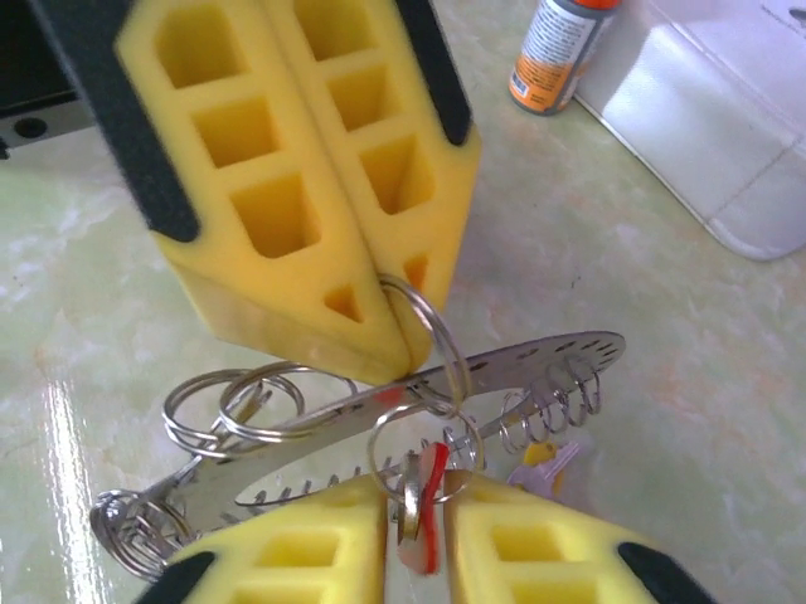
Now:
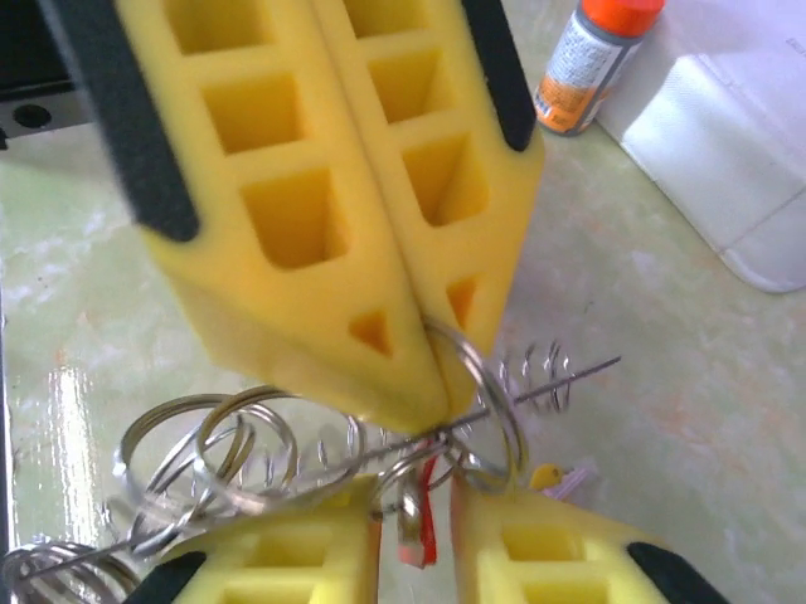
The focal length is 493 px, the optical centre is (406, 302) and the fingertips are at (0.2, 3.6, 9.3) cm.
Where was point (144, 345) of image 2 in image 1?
[124, 339]
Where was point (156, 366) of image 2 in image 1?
[137, 360]
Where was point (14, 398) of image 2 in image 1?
out of view
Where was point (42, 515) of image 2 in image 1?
[24, 515]
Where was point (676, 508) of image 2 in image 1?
[674, 476]
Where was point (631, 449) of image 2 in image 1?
[625, 421]
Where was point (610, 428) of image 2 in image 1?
[603, 400]
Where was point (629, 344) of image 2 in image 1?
[617, 316]
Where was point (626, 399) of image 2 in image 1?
[618, 371]
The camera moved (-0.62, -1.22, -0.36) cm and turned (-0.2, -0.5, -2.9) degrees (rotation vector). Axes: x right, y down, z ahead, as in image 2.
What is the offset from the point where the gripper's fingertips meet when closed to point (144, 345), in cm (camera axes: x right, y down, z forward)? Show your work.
Match in image 1: (124, 339)
Lens distortion: small
Without the rotation = (124, 339) rotated by (0.2, 0.5, 2.9) degrees = (128, 323)
Shift in y = 323 - 345 = -22 px
Pixels from centre = 323 - 302 = 21 px
Depth = (focal length × move down - pixels from centre × move ahead) / shift = (493 × (-1.22) - 21 × (-0.36)) / (-22) = (-601.46 - (-7.56)) / (-22) = -593.9 / (-22) = 27.0 cm
Right of the camera ≈ -14.5 cm
Down from the camera ≈ 2.4 cm
Offset = (right, down, depth) - fingertips = (-14.5, 2.4, 27.0) - (0.2, 3.6, 9.3) = (-14.7, -1.2, 17.7) cm
Would closing now pinch that exact spot? no
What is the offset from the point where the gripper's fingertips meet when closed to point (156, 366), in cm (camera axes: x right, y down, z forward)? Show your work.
Match in image 1: (137, 360)
Lens distortion: small
Without the rotation = (137, 360) rotated by (0.2, 0.5, 2.9) degrees = (140, 344)
Shift in y = 344 - 366 = -22 px
Pixels from centre = 344 - 302 = 42 px
Depth = (focal length × move down - pixels from centre × move ahead) / shift = (493 × (-1.22) - 42 × (-0.36)) / (-22) = (-601.46 - (-15.12)) / (-22) = -586.34 / (-22) = 26.7 cm
Right of the camera = (x - centre x) × depth / focal length = (156 - 406) × 26.7 / 493 = -13.5 cm
Down from the camera = (y - centre y) × depth / focal length = (366 - 302) × 26.7 / 493 = 3.5 cm
Offset = (right, down, depth) - fingertips = (-13.5, 3.5, 26.7) - (0.2, 3.6, 9.3) = (-13.7, -0.1, 17.4) cm
Would closing now pinch that exact spot? no
